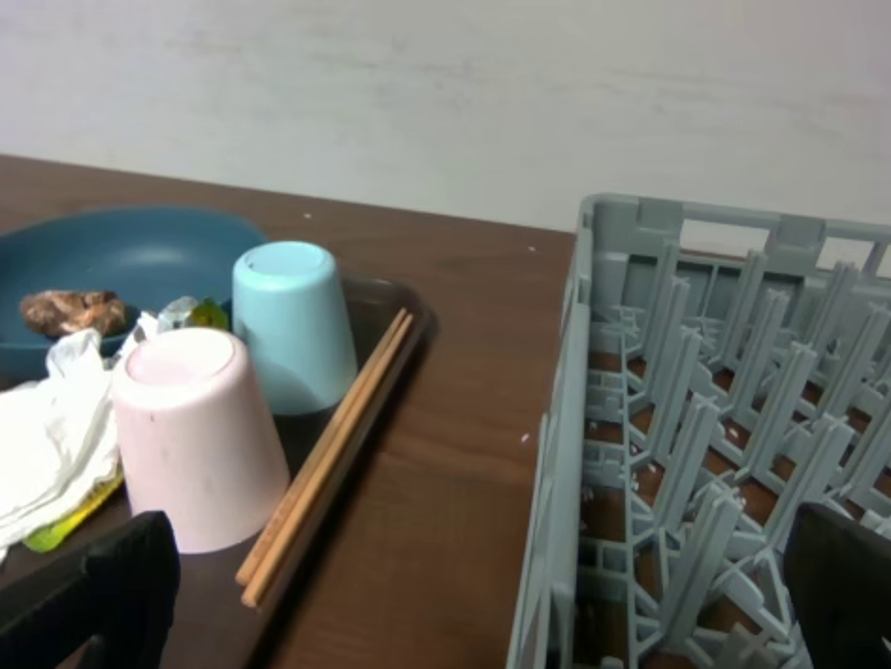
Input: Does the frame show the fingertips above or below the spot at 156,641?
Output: above
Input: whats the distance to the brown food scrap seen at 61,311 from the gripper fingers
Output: 40.7 cm
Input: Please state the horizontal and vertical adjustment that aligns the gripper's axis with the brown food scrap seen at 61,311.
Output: left 27.2 cm; down 7.8 cm
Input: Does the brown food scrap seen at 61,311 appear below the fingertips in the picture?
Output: no
